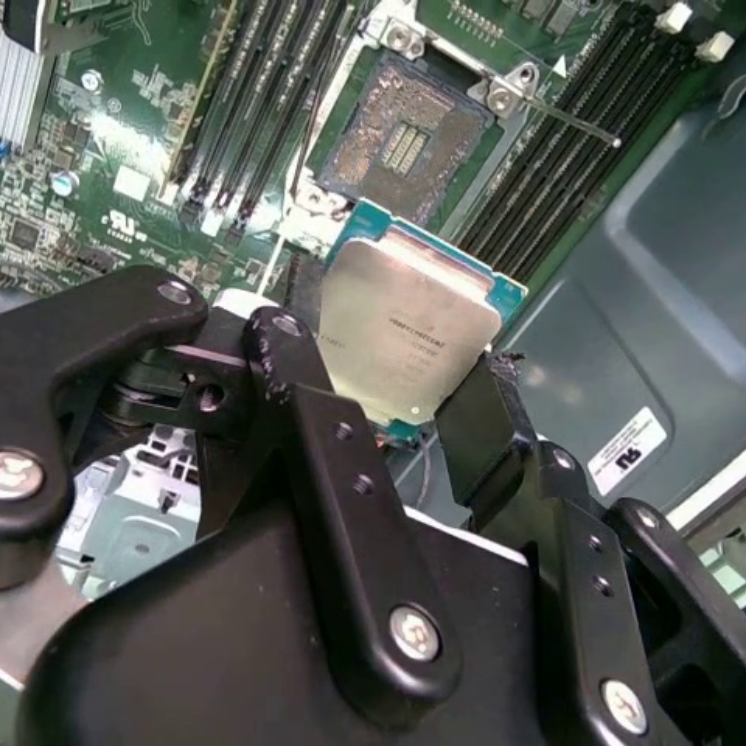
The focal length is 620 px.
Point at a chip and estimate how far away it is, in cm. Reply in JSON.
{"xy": [407, 334], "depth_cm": 14.4}
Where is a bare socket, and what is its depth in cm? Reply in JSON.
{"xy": [403, 139], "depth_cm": 25.0}
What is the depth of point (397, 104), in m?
0.242
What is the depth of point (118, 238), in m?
0.276
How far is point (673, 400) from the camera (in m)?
0.193
